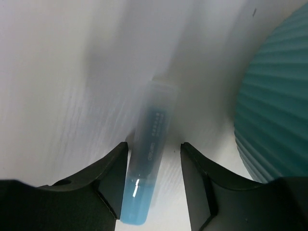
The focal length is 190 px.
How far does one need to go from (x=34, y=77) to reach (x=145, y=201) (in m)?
0.131

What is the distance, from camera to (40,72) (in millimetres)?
135

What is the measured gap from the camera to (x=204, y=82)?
0.137 m

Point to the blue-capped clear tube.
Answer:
[154, 115]

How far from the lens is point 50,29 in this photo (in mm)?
127

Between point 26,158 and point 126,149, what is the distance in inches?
3.46

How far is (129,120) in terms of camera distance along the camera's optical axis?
0.477 feet

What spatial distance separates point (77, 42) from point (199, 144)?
11.8cm

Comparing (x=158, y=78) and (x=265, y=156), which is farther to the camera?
(x=158, y=78)

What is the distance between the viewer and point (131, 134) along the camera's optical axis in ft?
0.489

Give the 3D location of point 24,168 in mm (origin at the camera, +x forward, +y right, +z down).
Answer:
(157, -111, 42)

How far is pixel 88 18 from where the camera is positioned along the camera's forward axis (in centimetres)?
12.5

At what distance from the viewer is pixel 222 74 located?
0.446 feet

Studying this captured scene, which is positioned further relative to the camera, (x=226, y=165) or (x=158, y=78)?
(x=226, y=165)

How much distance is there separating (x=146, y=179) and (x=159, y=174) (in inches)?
0.46

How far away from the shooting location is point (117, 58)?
0.132 meters

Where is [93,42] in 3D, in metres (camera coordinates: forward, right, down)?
(0.129, -0.044, -0.052)
